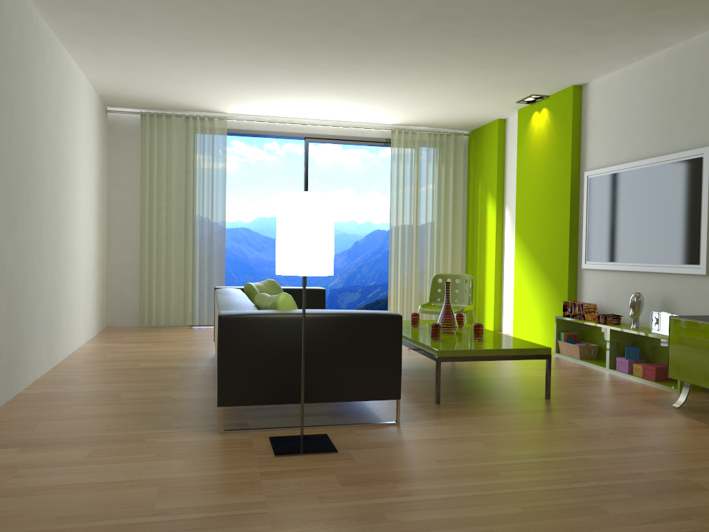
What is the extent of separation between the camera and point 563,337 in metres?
5.85

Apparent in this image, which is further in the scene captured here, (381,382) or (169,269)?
(169,269)

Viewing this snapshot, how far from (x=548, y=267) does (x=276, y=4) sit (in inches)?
151

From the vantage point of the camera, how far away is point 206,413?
11.8 ft

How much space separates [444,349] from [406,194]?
4.45 meters

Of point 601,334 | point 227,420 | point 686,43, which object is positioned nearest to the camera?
point 227,420

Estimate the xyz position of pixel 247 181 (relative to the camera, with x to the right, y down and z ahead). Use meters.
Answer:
(-2.41, -1.90, 13.85)

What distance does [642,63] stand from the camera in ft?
17.1

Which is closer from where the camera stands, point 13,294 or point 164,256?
point 13,294

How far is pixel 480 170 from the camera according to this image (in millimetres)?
8066

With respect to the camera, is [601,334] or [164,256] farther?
[164,256]

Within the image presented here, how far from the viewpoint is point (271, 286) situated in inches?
214

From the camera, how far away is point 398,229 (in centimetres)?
814

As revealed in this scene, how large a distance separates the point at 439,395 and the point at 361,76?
3.30 m

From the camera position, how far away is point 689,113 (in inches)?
185

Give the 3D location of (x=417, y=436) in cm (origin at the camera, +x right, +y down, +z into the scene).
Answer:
(33, 90, 324)

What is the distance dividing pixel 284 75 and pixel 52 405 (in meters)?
3.60

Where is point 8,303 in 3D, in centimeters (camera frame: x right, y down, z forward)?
(-214, 23, 380)

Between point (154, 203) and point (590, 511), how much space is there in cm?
627

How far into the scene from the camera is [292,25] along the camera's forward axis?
4.57 meters

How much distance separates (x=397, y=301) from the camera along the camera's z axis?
26.8 ft

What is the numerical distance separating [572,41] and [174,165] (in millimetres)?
4723

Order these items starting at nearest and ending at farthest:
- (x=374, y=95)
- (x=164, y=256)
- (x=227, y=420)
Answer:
(x=227, y=420)
(x=374, y=95)
(x=164, y=256)
